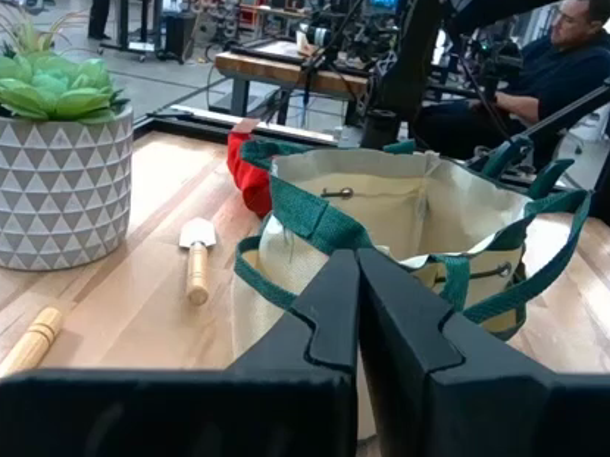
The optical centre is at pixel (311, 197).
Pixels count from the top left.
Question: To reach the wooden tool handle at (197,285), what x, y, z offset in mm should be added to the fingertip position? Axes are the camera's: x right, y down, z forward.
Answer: (-100, 52, 268)

